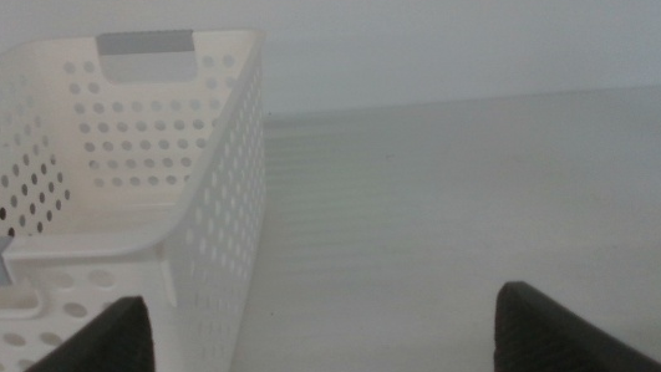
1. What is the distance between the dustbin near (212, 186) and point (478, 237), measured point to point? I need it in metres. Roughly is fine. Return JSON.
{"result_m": 0.24}
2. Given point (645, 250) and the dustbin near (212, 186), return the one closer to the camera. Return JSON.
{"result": "dustbin near (212, 186)"}
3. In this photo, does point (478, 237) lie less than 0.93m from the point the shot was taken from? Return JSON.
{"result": true}
